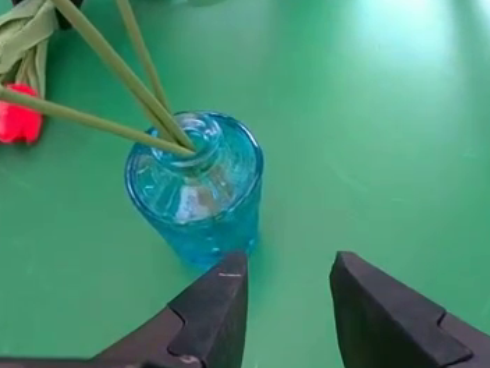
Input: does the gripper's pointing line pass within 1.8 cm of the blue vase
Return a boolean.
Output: false
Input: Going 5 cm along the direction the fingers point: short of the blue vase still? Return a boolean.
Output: true
